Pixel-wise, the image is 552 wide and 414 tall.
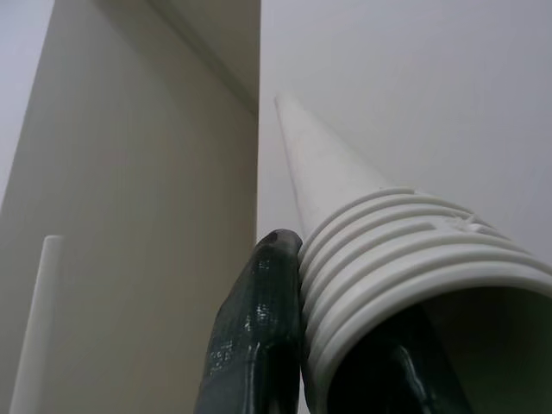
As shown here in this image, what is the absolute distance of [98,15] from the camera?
805mm

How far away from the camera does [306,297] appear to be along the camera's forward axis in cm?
6.5

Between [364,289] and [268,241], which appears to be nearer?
[364,289]

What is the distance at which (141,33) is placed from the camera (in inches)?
33.92

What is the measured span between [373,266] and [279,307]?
0.66 inches

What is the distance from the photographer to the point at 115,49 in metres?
0.811

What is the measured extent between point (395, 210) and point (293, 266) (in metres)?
0.022

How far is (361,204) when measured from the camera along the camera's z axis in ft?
0.226

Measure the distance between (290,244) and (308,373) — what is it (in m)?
0.026

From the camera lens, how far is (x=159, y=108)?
0.848 metres

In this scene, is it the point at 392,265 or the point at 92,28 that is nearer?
the point at 392,265

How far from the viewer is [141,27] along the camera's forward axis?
2.840ft

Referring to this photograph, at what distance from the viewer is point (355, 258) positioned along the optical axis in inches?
2.40

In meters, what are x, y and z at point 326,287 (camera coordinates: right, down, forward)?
(0.009, 0.016, 0.062)

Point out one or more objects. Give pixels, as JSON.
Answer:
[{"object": "pale wall", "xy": [130, 172]}]

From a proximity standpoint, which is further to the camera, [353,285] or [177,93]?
[177,93]

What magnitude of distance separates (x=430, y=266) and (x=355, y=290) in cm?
1.2

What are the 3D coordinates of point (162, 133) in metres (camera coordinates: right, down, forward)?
(-0.274, -0.164, 0.839)
